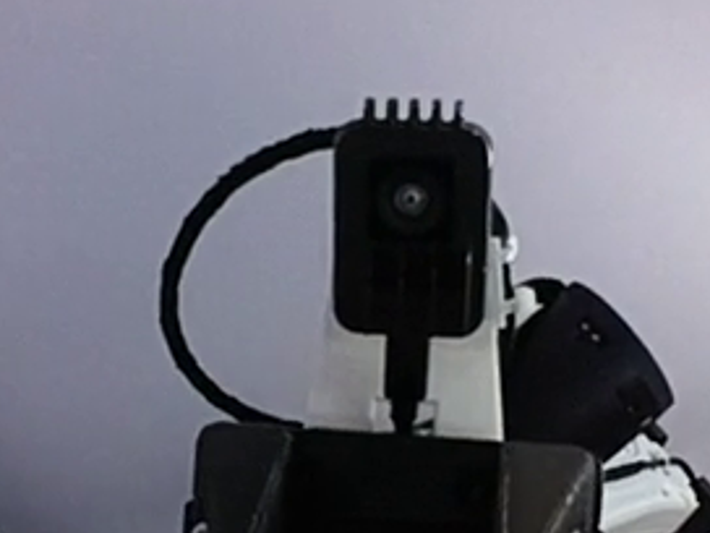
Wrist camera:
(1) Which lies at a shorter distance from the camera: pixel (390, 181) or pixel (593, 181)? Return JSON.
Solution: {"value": "pixel (390, 181)"}
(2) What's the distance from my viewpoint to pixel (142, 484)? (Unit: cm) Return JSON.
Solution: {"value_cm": 70.4}
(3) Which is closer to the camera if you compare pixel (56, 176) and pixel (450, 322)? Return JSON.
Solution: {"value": "pixel (450, 322)"}
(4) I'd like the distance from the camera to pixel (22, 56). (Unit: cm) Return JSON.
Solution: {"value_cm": 69.7}
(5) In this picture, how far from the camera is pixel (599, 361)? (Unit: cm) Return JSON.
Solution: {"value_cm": 27.9}
